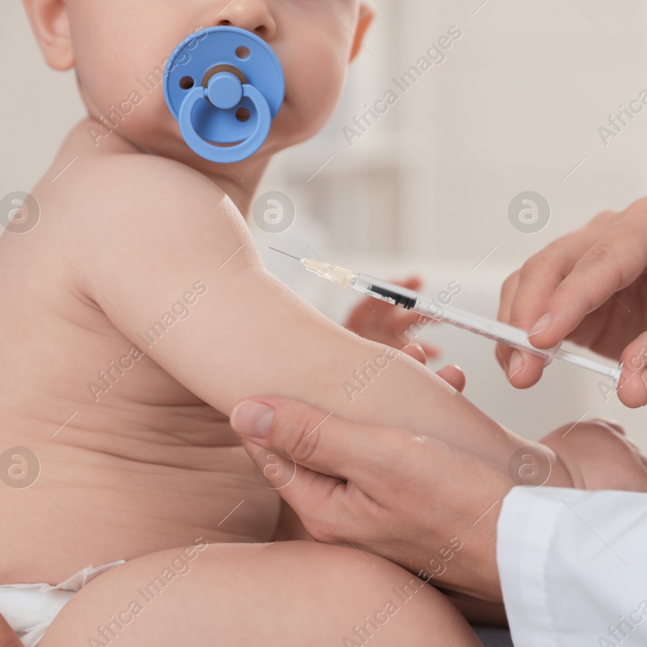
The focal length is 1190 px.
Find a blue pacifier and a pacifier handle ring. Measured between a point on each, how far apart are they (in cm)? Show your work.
Blue pacifier: at (224, 92), depth ≈ 41.3 cm
Pacifier handle ring: at (216, 149), depth ≈ 41.7 cm
Offset across the image ≈ 1.9 cm
Depth offset = 41.7 − 41.3 = 0.4 cm
Straight-line distance = √(offset across the image² + depth offset²) = √(1.9² + 0.4²) = 1.9 cm
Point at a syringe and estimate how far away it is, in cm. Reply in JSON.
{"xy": [449, 316], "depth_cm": 42.8}
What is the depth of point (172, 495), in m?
0.448
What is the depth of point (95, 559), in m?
0.424
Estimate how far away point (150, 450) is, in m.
0.453
